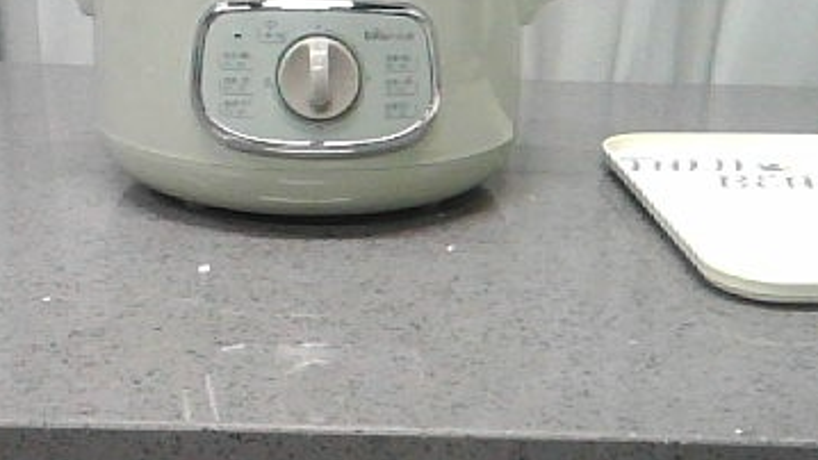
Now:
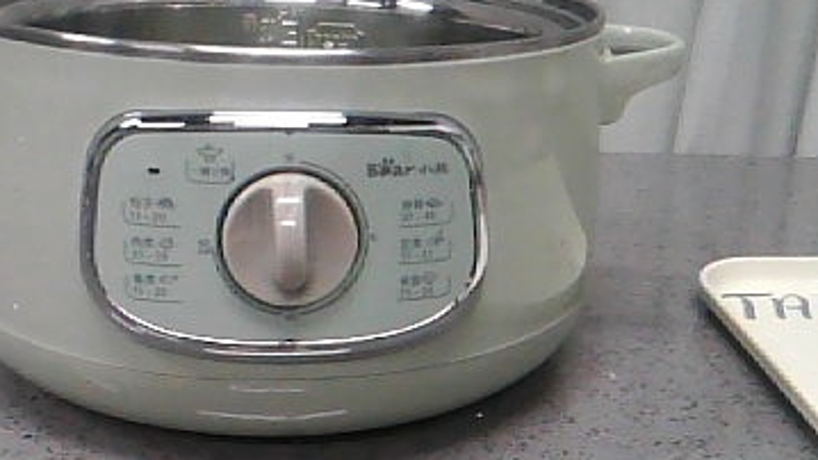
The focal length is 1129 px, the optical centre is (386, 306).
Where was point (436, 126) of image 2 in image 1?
[407, 10]
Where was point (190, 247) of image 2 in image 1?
[259, 82]
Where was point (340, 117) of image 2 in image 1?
[349, 3]
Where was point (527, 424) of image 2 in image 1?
[471, 219]
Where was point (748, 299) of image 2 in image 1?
[637, 160]
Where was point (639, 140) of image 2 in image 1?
[585, 73]
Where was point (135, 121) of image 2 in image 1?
[224, 6]
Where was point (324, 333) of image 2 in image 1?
[339, 138]
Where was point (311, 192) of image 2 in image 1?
[331, 48]
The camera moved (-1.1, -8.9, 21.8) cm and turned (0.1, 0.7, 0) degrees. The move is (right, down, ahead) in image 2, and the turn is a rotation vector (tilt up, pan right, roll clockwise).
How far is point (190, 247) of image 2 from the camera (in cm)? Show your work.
Same point in image 1: (259, 82)
Lens distortion: small
With the camera's turn undone = (259, 82) rotated by (-0.1, -0.7, 0) degrees = (245, 84)
Shift in y = 84 - 247 = -163 px
Pixels from centre = 84 - 306 = -222 px
Depth = (focal length * move down - pixels from centre * move ahead) / shift = (1129 * (-8.9) - (-222) * 21.8) / (-163) = (-10048.1 - (-4839.6)) / (-163) = -5208.5 / (-163) = 32.0 cm
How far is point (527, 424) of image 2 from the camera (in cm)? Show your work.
Same point in image 1: (471, 219)
Lens distortion: small
With the camera's turn undone = (471, 219) rotated by (-0.1, -0.7, 0) degrees = (457, 221)
Shift in y = 221 - 424 = -203 px
Pixels from centre = 221 - 306 = -85 px
Depth = (focal length * move down - pixels from centre * move ahead) / shift = (1129 * (-8.9) - (-85) * 21.8) / (-203) = (-10048.1 - (-1853)) / (-203) = -8195.1 / (-203) = 40.4 cm
